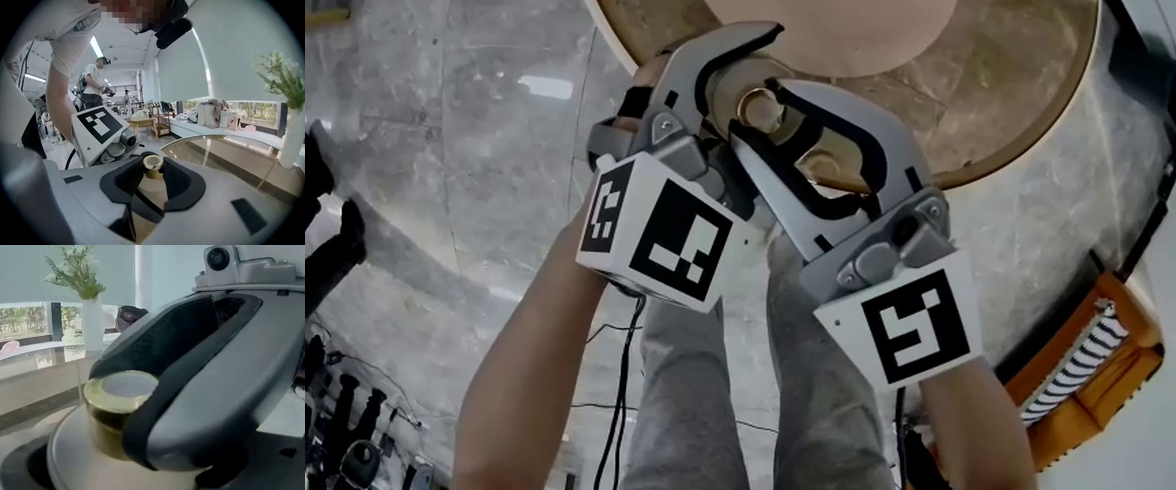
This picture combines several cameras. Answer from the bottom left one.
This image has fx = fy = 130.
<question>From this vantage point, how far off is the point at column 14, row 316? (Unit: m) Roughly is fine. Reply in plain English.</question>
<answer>The camera is 0.6 m from the point at column 14, row 316.</answer>
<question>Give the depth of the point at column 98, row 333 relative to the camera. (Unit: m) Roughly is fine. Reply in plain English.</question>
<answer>The depth is 0.4 m.</answer>
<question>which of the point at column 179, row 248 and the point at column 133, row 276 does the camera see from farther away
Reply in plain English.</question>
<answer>That's the point at column 179, row 248.</answer>
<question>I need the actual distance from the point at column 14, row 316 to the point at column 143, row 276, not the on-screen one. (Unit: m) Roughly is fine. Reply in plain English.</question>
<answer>It's about 1.4 m.</answer>
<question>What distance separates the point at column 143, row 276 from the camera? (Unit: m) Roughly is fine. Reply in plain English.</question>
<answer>1.4 m.</answer>
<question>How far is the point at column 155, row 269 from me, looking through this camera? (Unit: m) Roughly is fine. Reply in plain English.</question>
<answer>Depth: 1.3 m.</answer>
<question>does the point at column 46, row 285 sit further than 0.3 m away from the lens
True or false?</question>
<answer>True.</answer>
